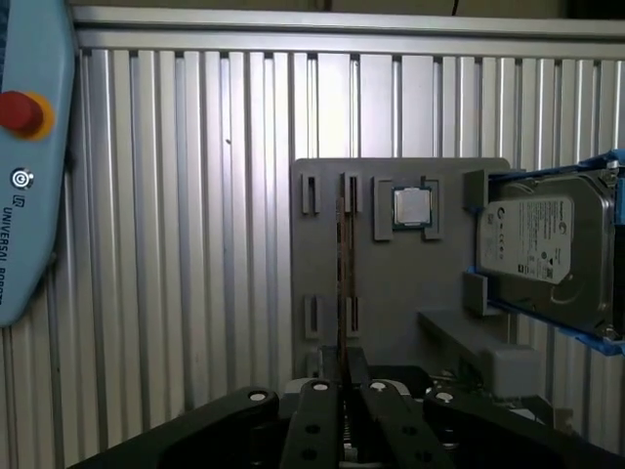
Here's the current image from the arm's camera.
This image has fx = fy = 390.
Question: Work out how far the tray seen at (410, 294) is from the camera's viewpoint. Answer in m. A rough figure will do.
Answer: approx. 0.36 m

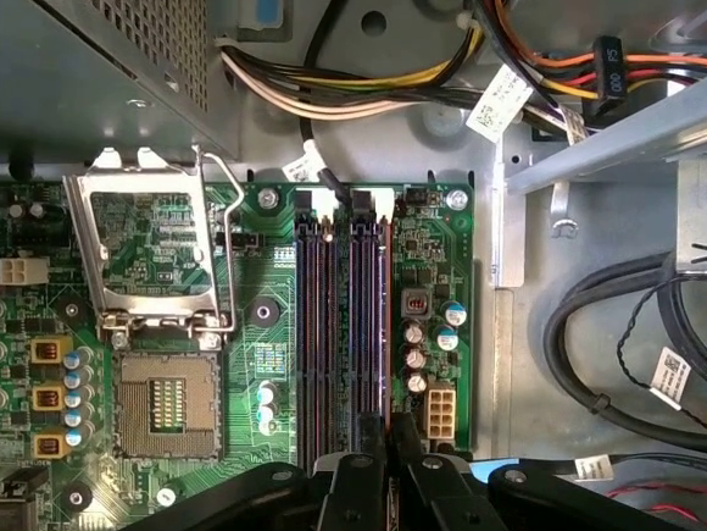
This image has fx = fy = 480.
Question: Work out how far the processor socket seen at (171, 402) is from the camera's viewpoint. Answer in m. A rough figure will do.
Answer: approx. 0.19 m

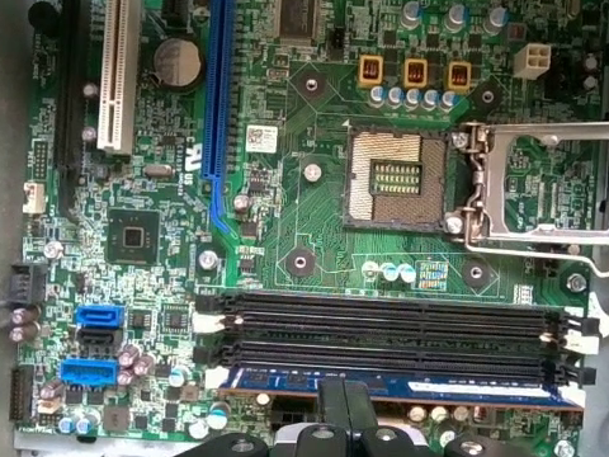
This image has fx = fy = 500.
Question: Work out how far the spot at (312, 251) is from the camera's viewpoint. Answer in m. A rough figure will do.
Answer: approx. 0.21 m

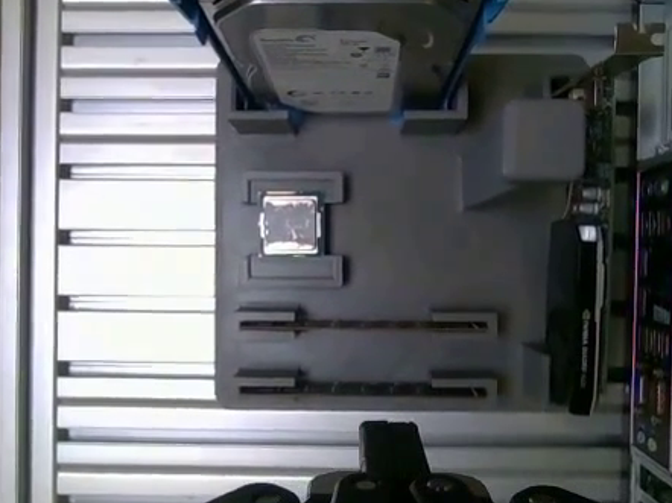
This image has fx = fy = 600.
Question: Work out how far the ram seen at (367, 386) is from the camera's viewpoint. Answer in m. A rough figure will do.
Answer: approx. 0.34 m

